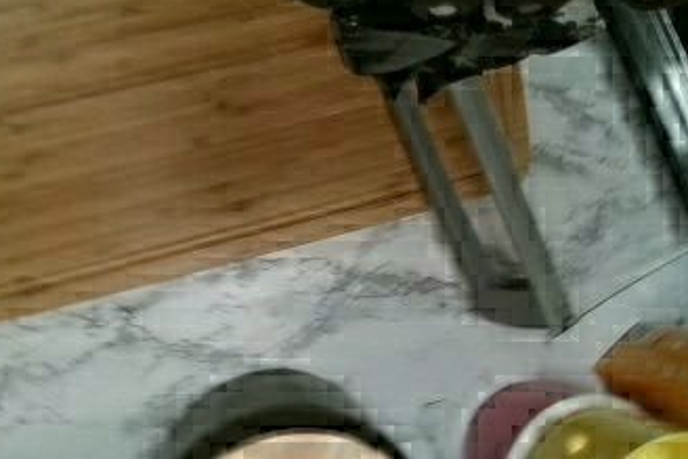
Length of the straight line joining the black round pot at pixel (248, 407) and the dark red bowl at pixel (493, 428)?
187 millimeters.
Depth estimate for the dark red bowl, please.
434 millimeters.
